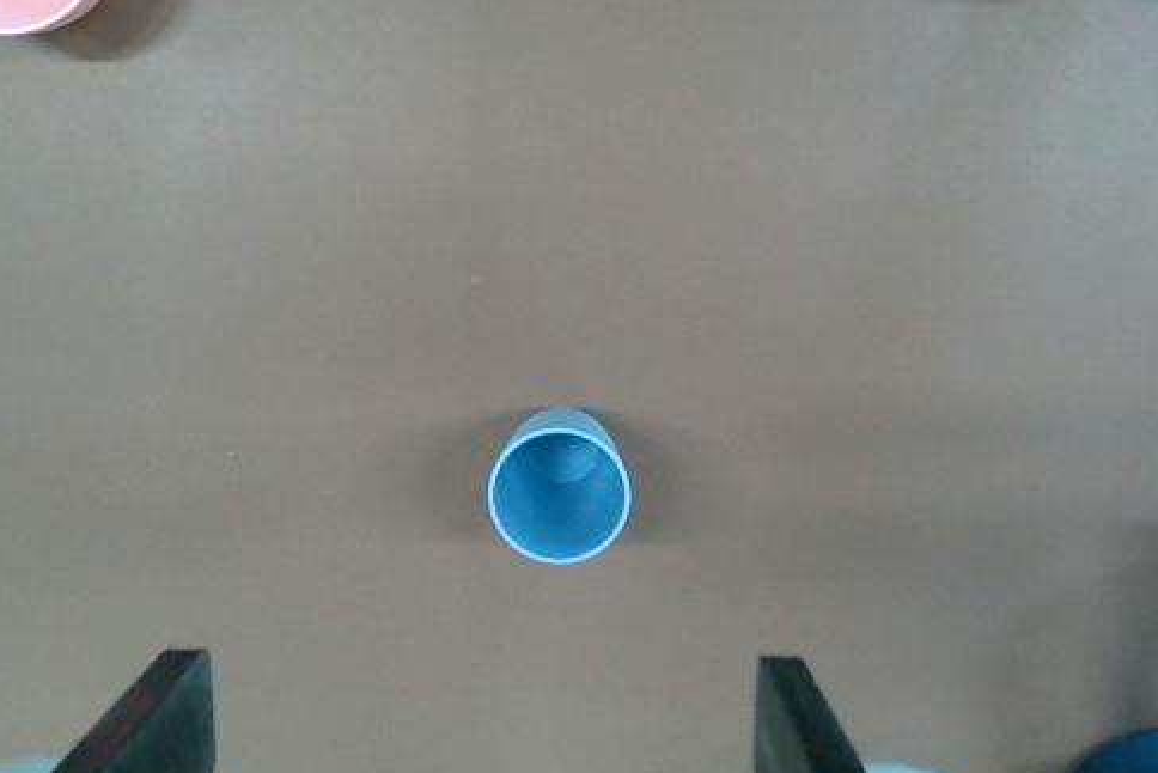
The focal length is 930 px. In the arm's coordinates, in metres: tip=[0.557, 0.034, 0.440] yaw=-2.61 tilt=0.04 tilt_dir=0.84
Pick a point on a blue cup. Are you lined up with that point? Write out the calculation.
Blue cup: pixel (561, 491)
Going straight down, the gripper lands at: (557, 345)
Offset right in the image ≈ 0.002 m
Offset up in the image ≈ -0.092 m
Image right, in the arm's axes = (cos(yaw), sin(yaw)) = (cos(-2.61), sin(-2.61)) = (-0.862, -0.507)
Image up, in the arm's axes = (-sin(yaw), cos(yaw)) = (0.507, -0.862)
Move = offset right × image right + offset up × image up = 0.002 × (-0.862, -0.507) + (-0.092) × (0.507, -0.862) = (-0.048, 0.078) m
New position = tip + move = (0.557, 0.034) + (-0.048, 0.078) = (0.509, 0.112) m
Length of the move = √((-0.048)² + 0.078²) = 0.092 m
Lined up (within 0.02 m)? 0.092 ≥ 0.02, so no
